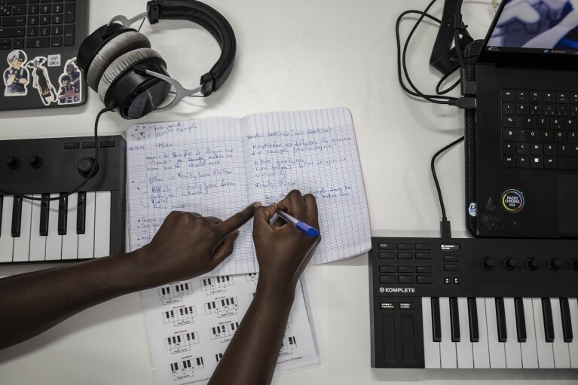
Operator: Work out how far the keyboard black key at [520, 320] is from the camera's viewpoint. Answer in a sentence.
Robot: Along the camera's viewing axis, the keyboard black key at [520, 320] is 81.1cm out.
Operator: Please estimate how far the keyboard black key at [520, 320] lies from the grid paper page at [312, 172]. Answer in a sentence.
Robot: The straight-line distance between the keyboard black key at [520, 320] and the grid paper page at [312, 172] is 33.9cm.
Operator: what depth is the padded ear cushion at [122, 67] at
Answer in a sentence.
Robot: Seen from the camera, the padded ear cushion at [122, 67] lies at a depth of 78.1cm.
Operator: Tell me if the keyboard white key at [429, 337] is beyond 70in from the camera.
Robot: no
